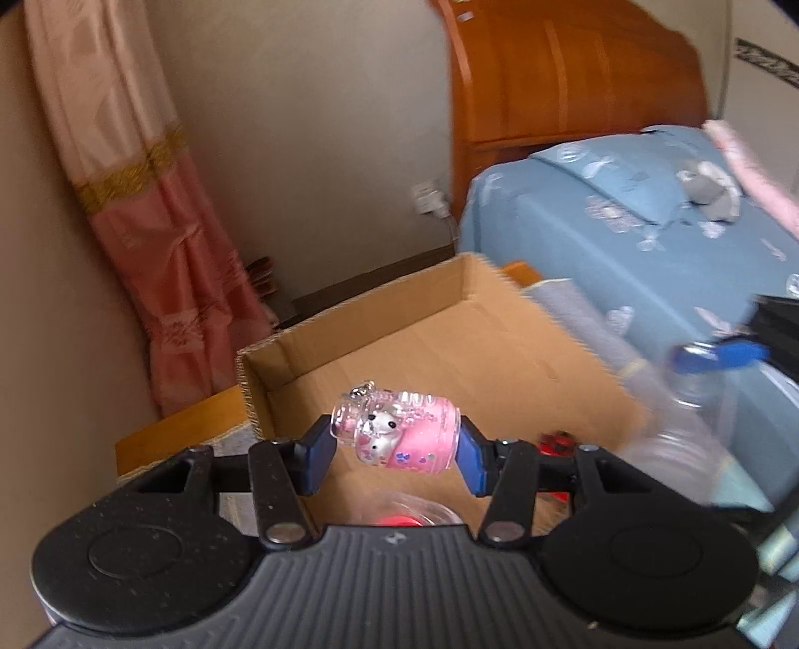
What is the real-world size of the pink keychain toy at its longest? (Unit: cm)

4.7

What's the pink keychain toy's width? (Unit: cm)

2.9

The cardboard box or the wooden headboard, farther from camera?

wooden headboard

